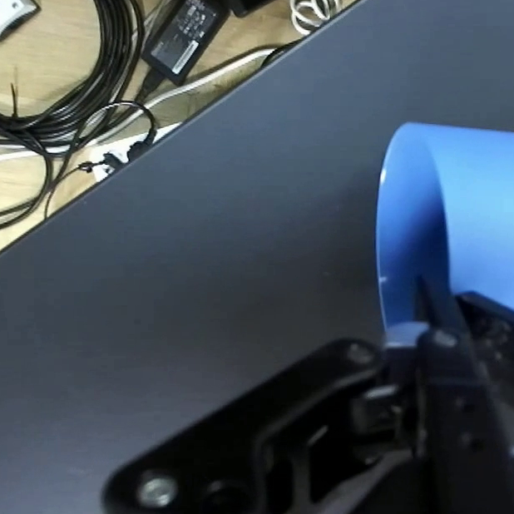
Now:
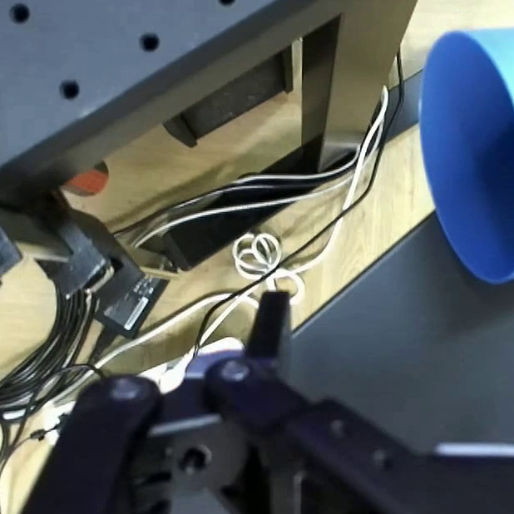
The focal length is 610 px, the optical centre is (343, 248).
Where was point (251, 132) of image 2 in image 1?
out of view
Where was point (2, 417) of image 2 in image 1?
[46, 150]
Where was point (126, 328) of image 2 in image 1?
[173, 72]
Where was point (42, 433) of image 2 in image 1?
[90, 166]
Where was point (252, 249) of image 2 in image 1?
[311, 2]
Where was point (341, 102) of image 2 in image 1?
out of view
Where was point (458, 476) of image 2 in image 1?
on the gripper
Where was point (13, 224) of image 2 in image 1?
out of view
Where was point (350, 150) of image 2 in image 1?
out of view
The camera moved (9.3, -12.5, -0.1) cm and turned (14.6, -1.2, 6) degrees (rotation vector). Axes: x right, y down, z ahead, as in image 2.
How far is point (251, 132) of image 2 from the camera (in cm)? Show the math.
Match in image 1: out of view, so can't triangulate
Estimated depth ~ 101.6 cm
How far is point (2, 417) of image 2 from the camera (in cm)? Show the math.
Match in image 1: (46, 150)
Lens distortion: small
Without the rotation = (46, 150) rotated by (-14.6, 1.2, -6) degrees = (62, 337)
Disparity in y = 337 - 417 = -80 px
Pixels from centre = 337 - 248 = 89 px
Depth = (focal length * move down - pixels from centre * move ahead) / disparity = (610 * (-12.5) - 89 * (-0.1)) / (-80) = (-7625 - (-8.9)) / (-80) = -7616.1 / (-80) = 95.2 cm
